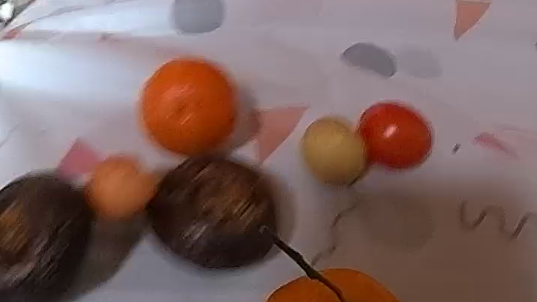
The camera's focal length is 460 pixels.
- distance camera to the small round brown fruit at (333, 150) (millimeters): 167
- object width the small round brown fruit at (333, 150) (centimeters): 2
